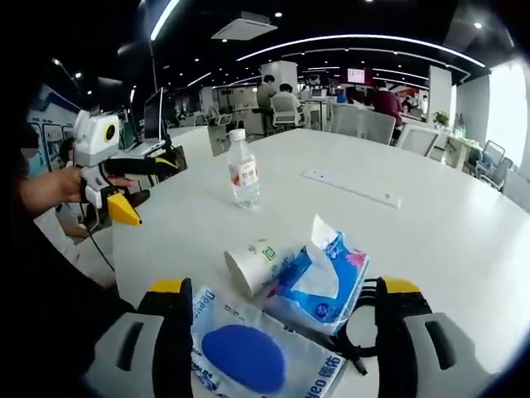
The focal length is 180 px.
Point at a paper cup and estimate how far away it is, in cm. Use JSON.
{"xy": [254, 264], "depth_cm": 20.9}
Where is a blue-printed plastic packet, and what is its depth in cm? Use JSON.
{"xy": [315, 293], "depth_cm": 16.1}
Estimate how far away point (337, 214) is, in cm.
37.0
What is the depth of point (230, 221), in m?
0.373
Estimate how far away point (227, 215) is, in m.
0.391
